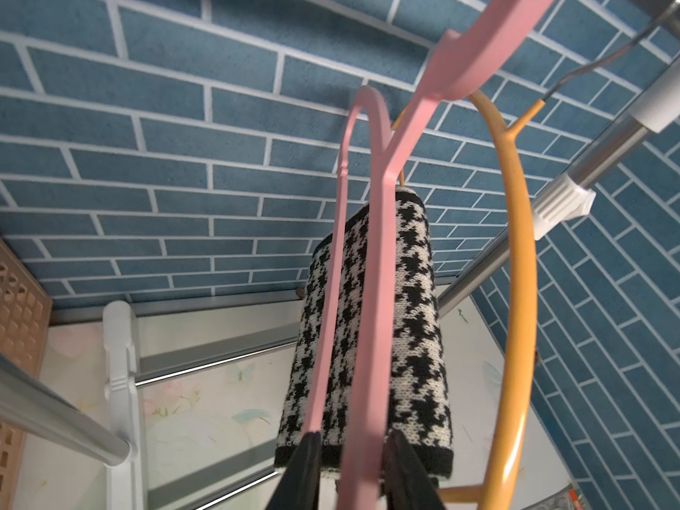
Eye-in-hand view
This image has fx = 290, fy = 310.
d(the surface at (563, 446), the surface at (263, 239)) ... 726 millimetres.
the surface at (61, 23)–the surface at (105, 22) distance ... 25 millimetres.
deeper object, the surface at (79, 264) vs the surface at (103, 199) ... The surface at (79, 264).
